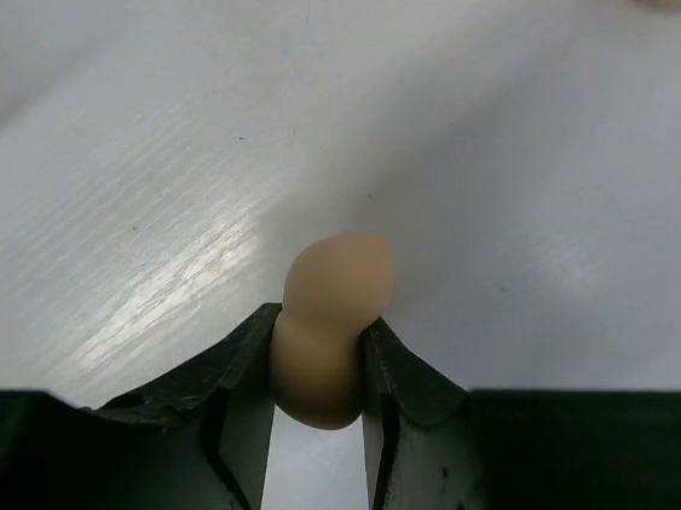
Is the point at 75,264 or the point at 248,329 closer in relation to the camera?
the point at 248,329

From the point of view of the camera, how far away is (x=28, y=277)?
0.551ft

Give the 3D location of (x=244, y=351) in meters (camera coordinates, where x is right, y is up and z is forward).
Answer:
(-0.021, -0.021, 0.103)

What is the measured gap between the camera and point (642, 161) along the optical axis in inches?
6.76

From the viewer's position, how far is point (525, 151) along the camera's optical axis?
0.170 meters

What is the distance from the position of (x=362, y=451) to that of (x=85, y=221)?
132mm

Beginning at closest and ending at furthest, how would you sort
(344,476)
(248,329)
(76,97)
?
(248,329) → (76,97) → (344,476)

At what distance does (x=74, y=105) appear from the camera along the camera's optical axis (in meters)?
0.162

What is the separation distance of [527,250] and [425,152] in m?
0.052

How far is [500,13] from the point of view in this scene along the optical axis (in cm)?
16.4

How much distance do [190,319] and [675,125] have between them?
0.189m

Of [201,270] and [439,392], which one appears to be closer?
[439,392]

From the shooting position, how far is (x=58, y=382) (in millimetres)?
173

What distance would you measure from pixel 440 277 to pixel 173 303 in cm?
9.8

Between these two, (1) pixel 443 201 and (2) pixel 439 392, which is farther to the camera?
(1) pixel 443 201

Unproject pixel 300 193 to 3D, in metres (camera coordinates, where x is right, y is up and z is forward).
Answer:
(-0.014, 0.021, 0.168)

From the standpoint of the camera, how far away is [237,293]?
0.563ft

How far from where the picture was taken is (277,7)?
6.33 inches

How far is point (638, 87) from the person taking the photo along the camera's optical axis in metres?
0.168

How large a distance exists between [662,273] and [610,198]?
0.117ft

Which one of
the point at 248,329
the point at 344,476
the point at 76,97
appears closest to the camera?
the point at 248,329

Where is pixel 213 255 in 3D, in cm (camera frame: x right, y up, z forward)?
(-4.5, 0.0, 17.0)
